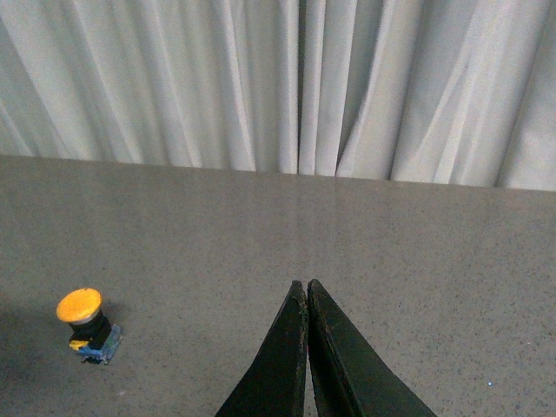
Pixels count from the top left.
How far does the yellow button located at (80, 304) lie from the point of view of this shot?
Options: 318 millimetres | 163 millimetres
318 millimetres

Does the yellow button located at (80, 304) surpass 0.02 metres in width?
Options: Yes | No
Yes

